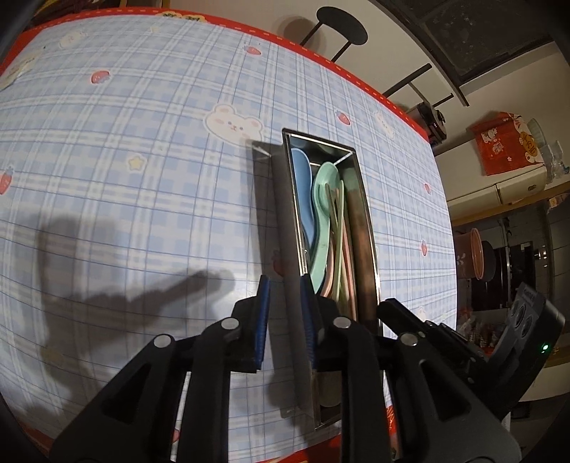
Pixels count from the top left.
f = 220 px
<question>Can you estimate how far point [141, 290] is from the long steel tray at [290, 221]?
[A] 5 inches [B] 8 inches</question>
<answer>[A]</answer>
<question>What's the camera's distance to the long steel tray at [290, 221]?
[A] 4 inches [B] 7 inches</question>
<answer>[B]</answer>
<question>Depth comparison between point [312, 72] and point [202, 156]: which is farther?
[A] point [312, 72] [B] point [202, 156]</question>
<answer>[A]</answer>
